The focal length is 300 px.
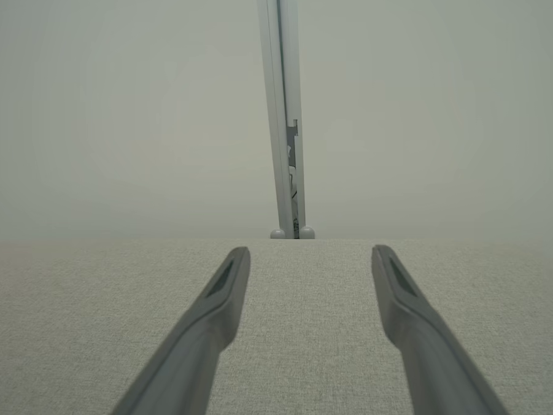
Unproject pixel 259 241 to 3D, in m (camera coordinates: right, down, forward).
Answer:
(-0.027, 0.052, 0.464)

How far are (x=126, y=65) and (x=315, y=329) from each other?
67.8cm

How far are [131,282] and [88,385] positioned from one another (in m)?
0.143

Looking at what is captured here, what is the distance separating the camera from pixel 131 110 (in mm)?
718

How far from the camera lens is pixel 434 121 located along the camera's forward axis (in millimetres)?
622

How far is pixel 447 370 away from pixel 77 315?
36.2 cm

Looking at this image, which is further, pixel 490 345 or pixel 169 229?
pixel 169 229

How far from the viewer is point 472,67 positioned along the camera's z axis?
57.3 cm

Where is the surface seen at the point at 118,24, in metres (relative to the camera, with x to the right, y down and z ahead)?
(-0.317, -0.367, 0.654)

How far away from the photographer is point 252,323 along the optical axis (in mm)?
283

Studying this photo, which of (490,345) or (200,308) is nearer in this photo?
(200,308)

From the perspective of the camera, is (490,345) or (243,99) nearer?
(490,345)

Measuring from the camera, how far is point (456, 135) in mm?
625

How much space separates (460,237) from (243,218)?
542 millimetres

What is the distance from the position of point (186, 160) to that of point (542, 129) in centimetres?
78.4

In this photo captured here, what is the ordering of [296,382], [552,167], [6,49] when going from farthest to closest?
[6,49] → [552,167] → [296,382]

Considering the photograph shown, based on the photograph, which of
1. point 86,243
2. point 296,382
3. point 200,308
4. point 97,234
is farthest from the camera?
point 97,234

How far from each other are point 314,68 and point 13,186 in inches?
32.38

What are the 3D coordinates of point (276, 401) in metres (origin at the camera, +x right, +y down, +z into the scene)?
(-0.001, 0.140, 0.210)

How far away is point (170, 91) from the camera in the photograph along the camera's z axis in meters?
0.688

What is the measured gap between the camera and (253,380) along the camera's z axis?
22.7 cm

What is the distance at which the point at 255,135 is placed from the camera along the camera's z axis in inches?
27.38

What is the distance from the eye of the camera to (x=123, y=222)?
0.836 m
